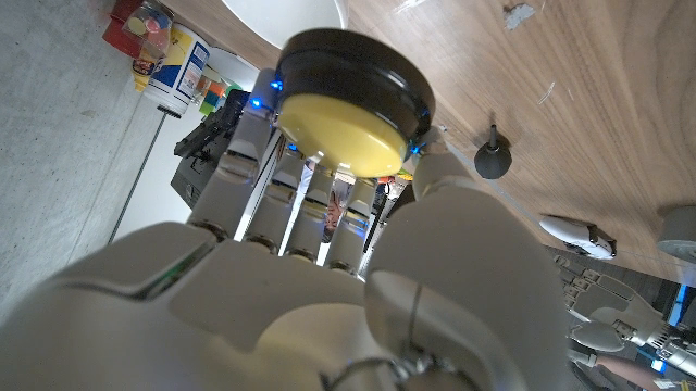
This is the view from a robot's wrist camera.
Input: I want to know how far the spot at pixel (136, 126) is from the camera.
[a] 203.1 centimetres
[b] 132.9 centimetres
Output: [b]
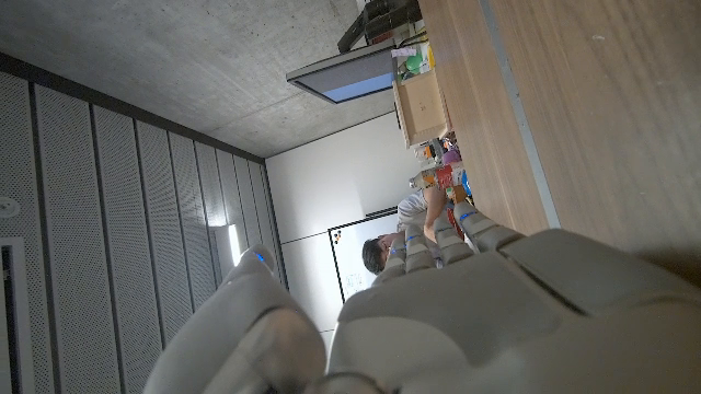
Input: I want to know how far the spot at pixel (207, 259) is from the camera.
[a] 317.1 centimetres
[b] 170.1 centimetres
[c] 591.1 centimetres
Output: [b]
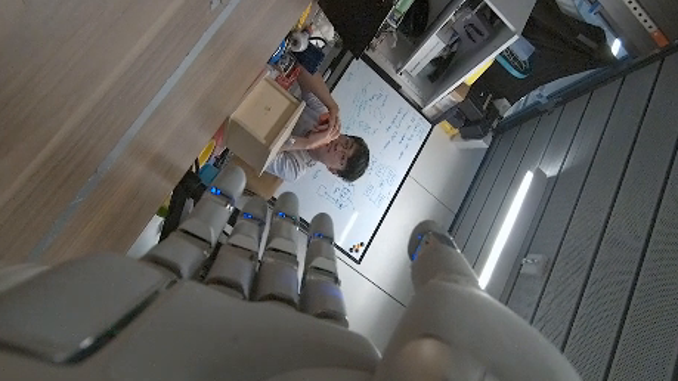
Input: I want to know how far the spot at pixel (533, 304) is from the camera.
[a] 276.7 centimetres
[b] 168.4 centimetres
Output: [b]
